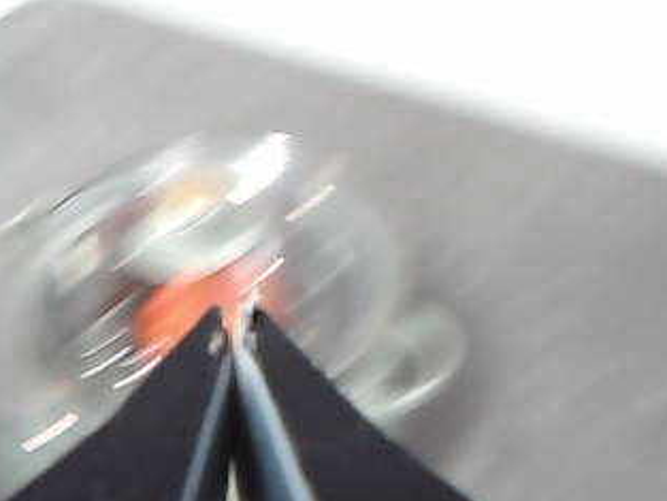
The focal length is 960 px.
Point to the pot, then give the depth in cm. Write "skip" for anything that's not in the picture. 218,278, 58 cm
